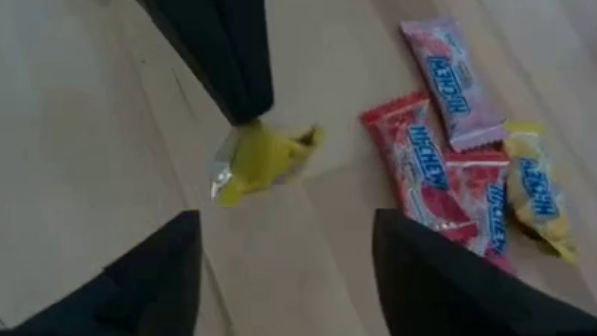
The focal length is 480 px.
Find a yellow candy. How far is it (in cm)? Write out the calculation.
Position in the image: (536, 192)
Opposite edges: (507, 199), (560, 188)
Apparent size = √((560 − 507)² + (199 − 188)²) = 54 px
True size ≈ 2.1 cm
Depth = focal length × true size / apparent size = 480 × 2.1 / 54 = 18.7 cm
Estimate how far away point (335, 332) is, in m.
0.18
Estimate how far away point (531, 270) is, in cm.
19.0
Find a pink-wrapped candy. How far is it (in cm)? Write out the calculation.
Position in the image: (473, 121)
Opposite edges: (430, 21), (482, 144)
Apparent size = √((482 − 430)² + (144 − 21)²) = 134 px
True size ≈ 6.0 cm
Depth = focal length × true size / apparent size = 480 × 6.0 / 134 = 21.5 cm
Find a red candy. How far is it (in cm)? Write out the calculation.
Position in the image: (398, 122)
Opposite edges: (395, 186), (445, 165)
Apparent size = √((445 − 395)² + (186 − 165)²) = 54 px
True size ≈ 2.0 cm
Depth = focal length × true size / apparent size = 480 × 2.0 / 54 = 17.8 cm
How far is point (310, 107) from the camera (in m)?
0.20
